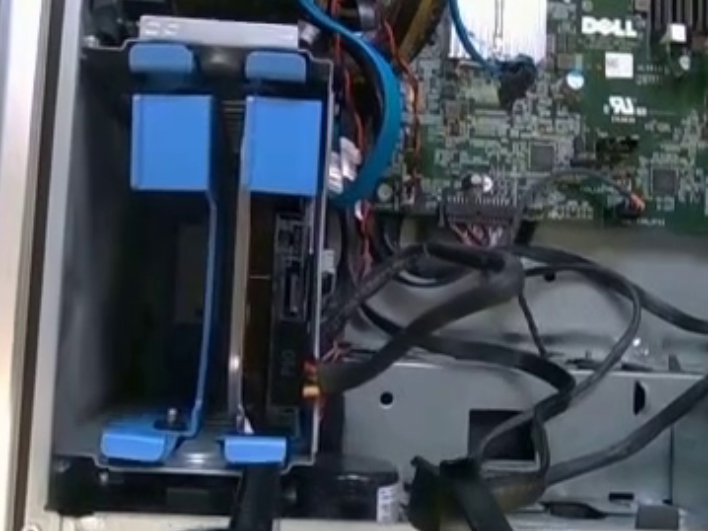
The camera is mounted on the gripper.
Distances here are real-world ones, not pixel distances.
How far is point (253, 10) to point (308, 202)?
14.7 centimetres.
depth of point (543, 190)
36.2 centimetres.
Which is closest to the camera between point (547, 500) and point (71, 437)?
Point (71, 437).
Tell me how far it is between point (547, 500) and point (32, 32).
29.5 centimetres.
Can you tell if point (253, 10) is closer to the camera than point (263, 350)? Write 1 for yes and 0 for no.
0
